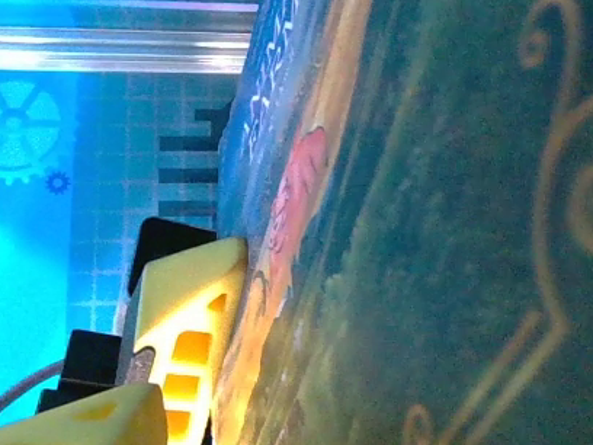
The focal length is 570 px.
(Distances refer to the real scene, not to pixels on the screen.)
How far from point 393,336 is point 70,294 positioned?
680 mm

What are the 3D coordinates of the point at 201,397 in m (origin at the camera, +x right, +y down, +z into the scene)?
(-0.026, 0.048, 0.158)

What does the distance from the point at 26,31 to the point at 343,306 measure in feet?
2.465

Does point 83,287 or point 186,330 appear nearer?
point 186,330

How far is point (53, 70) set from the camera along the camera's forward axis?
2.383 ft

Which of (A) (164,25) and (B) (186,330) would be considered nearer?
(B) (186,330)

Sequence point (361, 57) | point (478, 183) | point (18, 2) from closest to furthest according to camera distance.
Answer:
point (478, 183)
point (361, 57)
point (18, 2)

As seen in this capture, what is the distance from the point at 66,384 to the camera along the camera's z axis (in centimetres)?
19.5

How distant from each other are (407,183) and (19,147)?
2.416 ft

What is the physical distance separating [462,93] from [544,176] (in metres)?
0.016

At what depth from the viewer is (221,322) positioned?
15.4 centimetres

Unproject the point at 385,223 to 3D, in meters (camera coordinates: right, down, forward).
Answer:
(0.011, 0.000, 0.073)

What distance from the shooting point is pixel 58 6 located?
0.664 meters

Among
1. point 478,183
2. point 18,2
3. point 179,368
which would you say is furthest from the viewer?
point 18,2

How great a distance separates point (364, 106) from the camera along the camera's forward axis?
0.085 metres

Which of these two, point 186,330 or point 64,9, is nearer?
point 186,330

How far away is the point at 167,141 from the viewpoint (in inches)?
28.71

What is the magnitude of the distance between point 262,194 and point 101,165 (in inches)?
24.58

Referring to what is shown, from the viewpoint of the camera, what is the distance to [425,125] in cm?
6.7

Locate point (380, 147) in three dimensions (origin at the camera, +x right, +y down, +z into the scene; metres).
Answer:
(0.011, -0.010, 0.078)

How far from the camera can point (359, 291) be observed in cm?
7.8

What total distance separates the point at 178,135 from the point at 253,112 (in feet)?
1.931

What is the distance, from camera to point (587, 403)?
4.2 cm
